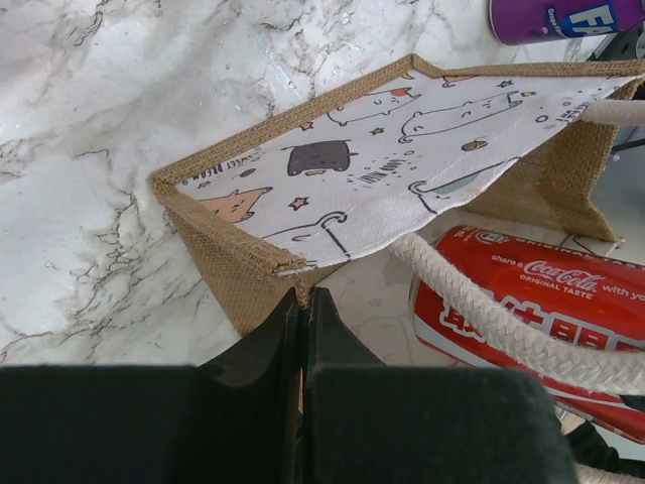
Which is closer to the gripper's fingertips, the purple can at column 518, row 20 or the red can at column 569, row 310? The red can
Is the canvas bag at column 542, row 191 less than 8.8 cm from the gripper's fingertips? No
